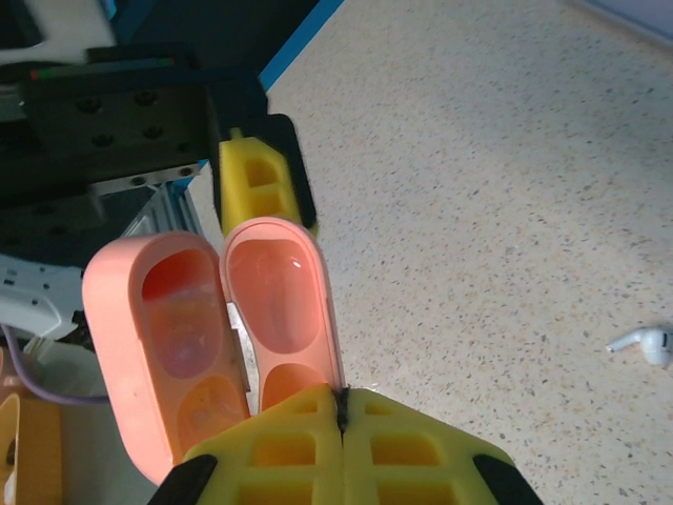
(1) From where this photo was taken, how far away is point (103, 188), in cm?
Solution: About 15 centimetres
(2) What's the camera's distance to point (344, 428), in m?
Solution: About 0.07 metres
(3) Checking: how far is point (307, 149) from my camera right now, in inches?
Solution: About 20 inches
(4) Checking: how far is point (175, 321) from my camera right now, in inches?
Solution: About 3 inches
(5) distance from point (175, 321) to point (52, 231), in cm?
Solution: About 10 centimetres
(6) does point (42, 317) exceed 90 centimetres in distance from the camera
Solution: No
